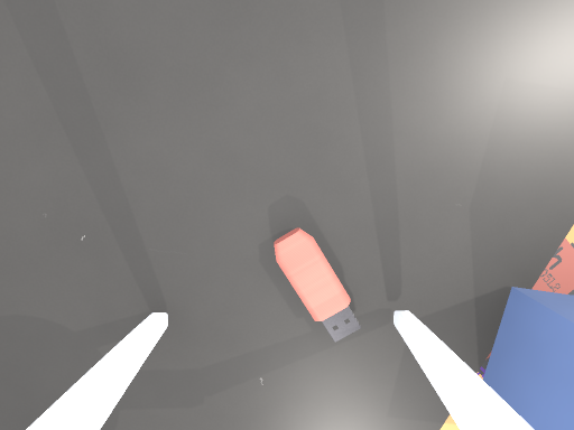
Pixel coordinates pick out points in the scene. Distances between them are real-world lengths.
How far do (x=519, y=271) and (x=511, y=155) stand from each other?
0.05 meters

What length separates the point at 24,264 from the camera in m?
0.12

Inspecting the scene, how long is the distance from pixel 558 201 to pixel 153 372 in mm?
177

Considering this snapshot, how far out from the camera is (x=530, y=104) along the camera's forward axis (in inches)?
4.71

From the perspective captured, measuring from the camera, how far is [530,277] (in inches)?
5.27

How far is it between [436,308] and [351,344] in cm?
3.8

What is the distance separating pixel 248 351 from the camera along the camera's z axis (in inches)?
5.36

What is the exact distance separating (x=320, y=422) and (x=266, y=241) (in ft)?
0.28

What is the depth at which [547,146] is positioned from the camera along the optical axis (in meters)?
0.12

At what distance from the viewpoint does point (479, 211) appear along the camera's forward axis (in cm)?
12.7

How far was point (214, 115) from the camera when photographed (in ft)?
0.38

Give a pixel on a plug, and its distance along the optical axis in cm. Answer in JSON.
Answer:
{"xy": [315, 282], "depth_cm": 12.1}

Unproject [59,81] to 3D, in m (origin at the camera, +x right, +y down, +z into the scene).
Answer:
(-0.078, -0.046, 0.113)

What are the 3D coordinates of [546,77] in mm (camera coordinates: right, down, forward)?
(94, -50, 118)

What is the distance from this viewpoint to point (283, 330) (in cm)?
13.5
